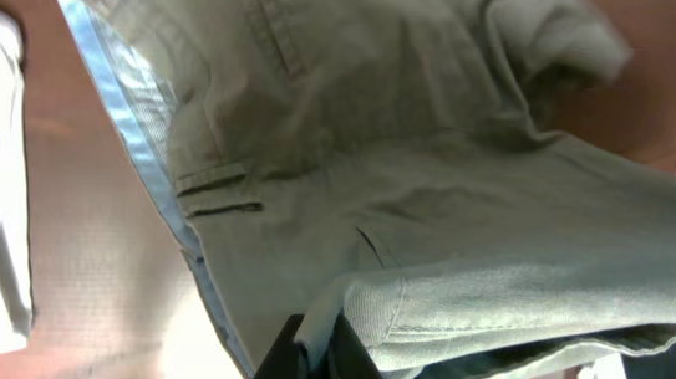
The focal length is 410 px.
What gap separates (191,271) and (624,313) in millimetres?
316

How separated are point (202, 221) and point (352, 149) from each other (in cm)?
14.8

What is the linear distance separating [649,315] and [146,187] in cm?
35.8

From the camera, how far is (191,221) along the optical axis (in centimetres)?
31.8

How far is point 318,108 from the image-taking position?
359 millimetres

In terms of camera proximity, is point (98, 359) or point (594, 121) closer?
point (98, 359)

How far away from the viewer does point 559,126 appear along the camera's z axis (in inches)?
18.75

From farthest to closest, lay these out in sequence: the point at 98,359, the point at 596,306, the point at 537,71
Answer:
the point at 537,71 → the point at 98,359 → the point at 596,306

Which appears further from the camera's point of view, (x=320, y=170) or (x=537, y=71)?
(x=537, y=71)

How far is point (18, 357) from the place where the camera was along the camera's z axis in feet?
1.029

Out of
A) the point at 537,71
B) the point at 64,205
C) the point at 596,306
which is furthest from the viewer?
the point at 537,71

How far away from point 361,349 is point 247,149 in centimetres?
28.5

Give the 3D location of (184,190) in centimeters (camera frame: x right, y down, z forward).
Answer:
(-12.5, 0.1, 32.2)

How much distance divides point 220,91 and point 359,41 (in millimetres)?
133

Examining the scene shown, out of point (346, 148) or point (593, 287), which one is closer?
point (593, 287)

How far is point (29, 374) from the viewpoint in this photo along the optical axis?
1.047 feet

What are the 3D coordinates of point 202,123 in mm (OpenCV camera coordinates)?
(-111, -54, 325)

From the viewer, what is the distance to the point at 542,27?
439mm

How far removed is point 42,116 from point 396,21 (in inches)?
12.07

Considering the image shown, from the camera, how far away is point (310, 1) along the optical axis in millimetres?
349

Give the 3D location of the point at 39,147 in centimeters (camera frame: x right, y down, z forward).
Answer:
(-22.7, -3.2, 29.4)

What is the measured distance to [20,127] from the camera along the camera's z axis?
28.1 cm

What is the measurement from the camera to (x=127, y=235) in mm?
329
